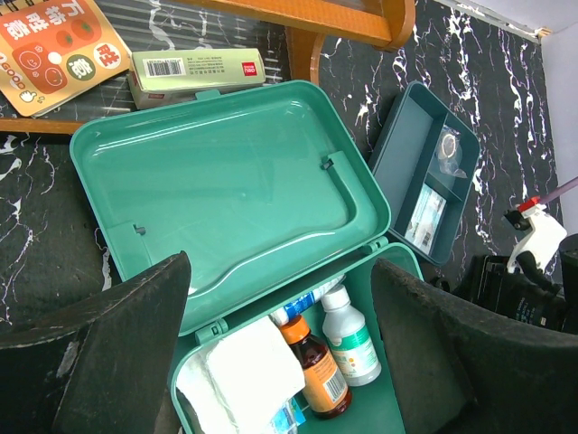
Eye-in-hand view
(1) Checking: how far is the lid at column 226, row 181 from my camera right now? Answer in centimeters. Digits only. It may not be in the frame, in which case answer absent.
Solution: 28.2
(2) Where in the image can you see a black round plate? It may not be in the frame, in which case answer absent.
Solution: absent
